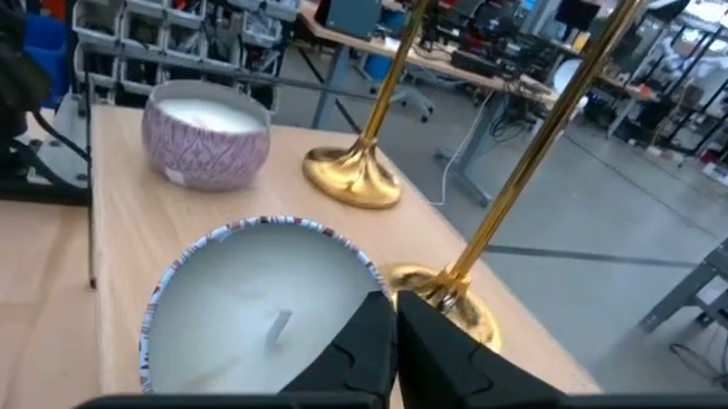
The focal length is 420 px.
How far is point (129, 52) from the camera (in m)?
1.619
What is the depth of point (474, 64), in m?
2.146
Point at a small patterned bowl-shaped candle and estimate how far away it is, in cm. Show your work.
Location: (206, 138)
Edges: (143, 123), (267, 150)
Size in the image = √((267 − 143)² + (150 − 123)²) = 127 px
Physical size ≈ 5.8 cm
Depth = focal length × physical size ÷ size in the image = 420 × 5.8 ÷ 127 = 19.2 cm
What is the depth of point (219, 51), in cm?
182.2
